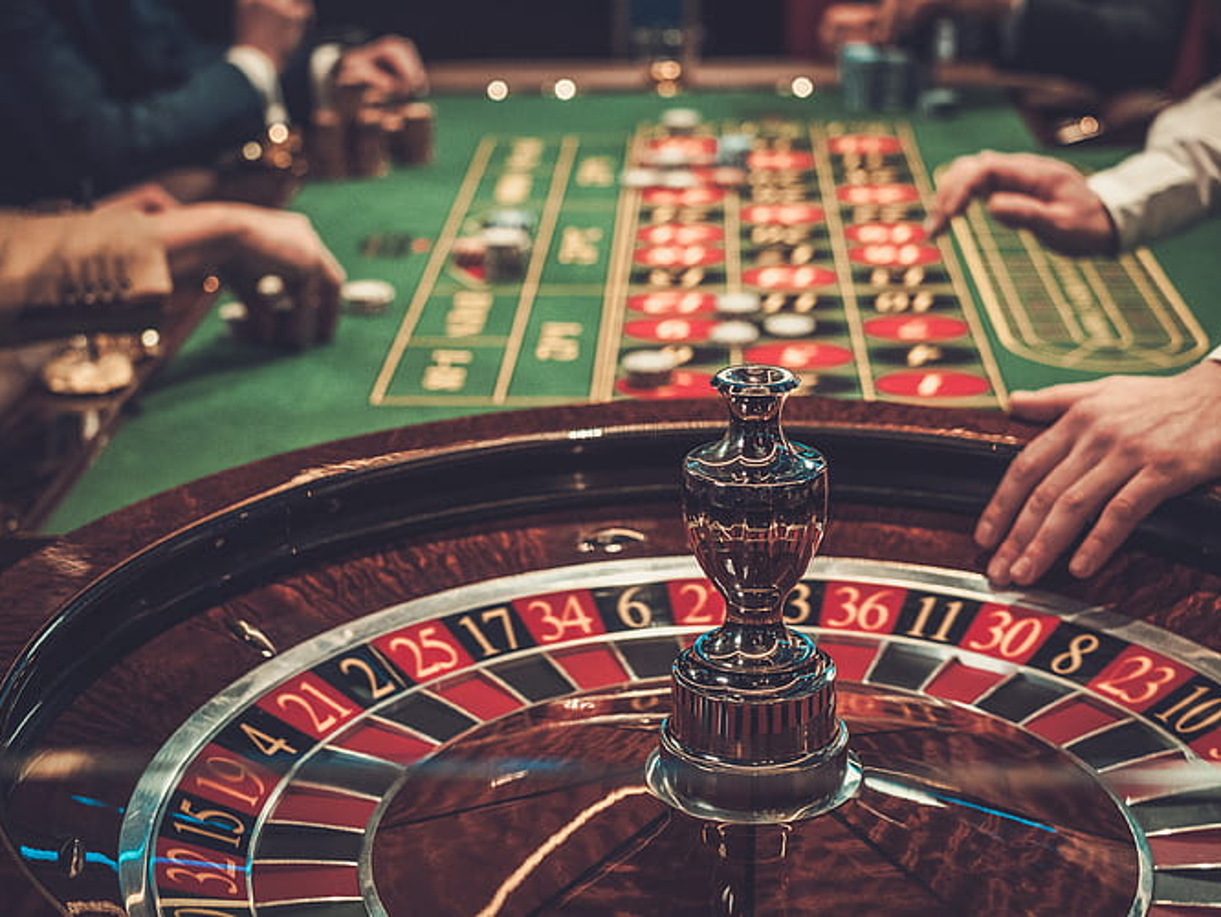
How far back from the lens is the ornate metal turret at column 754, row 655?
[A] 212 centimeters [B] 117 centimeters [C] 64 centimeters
[B] 117 centimeters

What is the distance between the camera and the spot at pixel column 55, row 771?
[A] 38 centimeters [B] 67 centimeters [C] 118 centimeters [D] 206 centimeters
[C] 118 centimeters

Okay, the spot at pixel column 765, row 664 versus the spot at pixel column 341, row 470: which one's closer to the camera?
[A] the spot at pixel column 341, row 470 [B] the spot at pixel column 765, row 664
[B] the spot at pixel column 765, row 664

